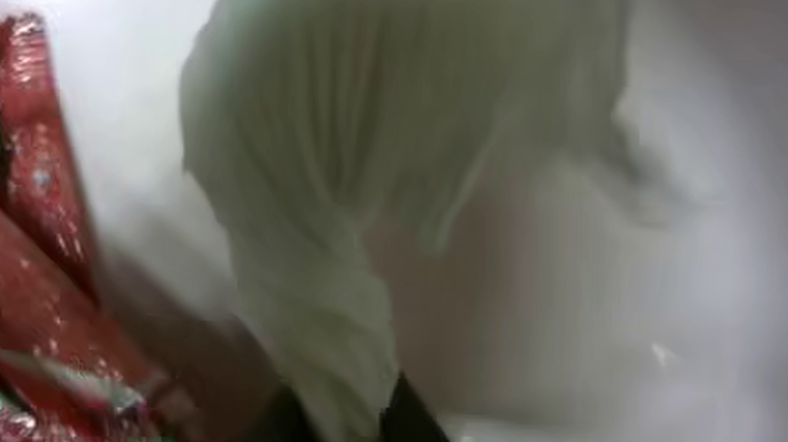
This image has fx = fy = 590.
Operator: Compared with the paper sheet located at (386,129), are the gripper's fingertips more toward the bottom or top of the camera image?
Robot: Bottom
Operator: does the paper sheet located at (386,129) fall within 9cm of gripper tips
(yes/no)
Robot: Yes
